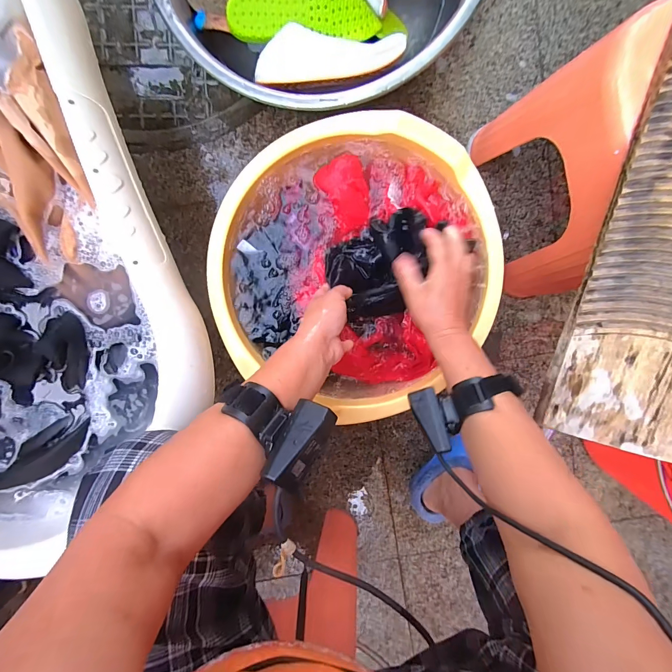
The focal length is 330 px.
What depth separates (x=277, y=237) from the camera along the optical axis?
0.473 m

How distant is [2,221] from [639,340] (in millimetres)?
758

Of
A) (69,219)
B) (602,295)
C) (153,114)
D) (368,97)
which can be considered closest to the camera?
(602,295)

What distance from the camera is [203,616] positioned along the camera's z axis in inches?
12.03

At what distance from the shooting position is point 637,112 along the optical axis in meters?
0.349

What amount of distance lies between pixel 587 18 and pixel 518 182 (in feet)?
1.003

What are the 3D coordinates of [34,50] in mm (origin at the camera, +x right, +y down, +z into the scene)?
(-354, -334, 385)

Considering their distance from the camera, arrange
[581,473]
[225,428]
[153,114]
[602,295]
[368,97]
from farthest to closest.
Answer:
[581,473] → [153,114] → [368,97] → [602,295] → [225,428]

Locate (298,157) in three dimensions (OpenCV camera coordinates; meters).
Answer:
(-0.051, -0.247, 0.454)

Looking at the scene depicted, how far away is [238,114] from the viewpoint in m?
0.615

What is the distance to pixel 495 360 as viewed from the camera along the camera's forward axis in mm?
666

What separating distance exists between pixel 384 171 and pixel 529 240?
36.9 centimetres

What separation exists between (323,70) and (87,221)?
0.427 metres

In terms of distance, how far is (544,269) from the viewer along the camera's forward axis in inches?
20.25

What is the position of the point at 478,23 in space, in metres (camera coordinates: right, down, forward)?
(0.259, -0.568, 0.597)

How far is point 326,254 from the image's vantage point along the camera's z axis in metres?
0.472

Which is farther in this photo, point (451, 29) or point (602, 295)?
point (451, 29)

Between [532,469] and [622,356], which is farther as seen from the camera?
[622,356]

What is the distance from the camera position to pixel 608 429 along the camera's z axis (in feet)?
1.213

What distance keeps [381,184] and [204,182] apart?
36.1 cm

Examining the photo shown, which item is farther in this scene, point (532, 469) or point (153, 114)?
point (153, 114)

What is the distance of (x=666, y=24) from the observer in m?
0.340

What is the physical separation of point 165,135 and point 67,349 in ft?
1.428
